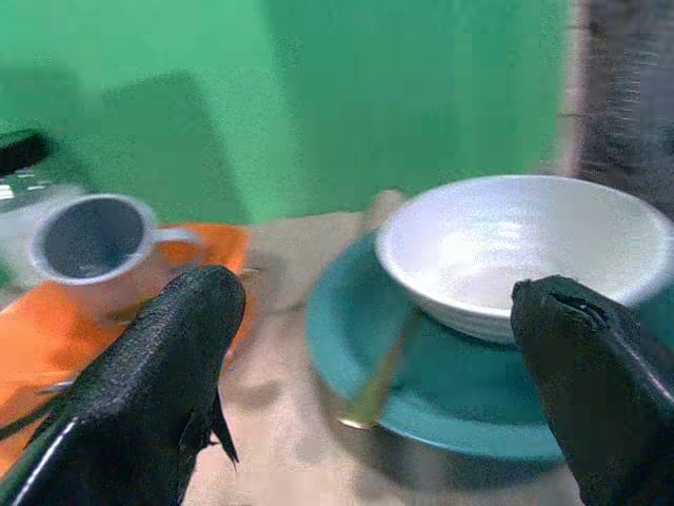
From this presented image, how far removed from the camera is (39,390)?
26.4 centimetres

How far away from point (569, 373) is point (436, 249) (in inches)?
8.61

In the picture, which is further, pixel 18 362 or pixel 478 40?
pixel 478 40

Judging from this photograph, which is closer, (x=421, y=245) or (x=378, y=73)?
(x=421, y=245)

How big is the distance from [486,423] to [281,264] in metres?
0.233

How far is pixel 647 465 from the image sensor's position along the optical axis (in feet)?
0.199

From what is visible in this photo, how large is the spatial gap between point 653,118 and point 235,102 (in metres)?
0.472

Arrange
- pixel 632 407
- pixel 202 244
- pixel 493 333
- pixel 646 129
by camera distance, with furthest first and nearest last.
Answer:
1. pixel 646 129
2. pixel 202 244
3. pixel 493 333
4. pixel 632 407

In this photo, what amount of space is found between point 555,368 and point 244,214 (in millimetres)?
415

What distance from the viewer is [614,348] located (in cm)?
6.6

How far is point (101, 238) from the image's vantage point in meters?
0.321

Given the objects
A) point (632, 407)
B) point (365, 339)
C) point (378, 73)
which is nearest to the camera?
point (632, 407)

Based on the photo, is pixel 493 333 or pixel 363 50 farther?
pixel 363 50

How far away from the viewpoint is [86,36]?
1.259 ft

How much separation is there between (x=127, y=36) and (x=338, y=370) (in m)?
0.353

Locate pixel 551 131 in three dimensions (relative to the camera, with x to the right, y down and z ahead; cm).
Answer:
(19.0, -11.0, 38.2)

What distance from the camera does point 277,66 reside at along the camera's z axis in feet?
1.245

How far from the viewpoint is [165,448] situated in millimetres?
66

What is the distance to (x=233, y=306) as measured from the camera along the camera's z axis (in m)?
0.095

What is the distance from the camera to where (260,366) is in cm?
28.0

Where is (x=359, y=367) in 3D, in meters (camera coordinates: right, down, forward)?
(0.011, 0.063, 0.237)

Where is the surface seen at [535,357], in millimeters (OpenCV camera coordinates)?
(41, 22, 89)
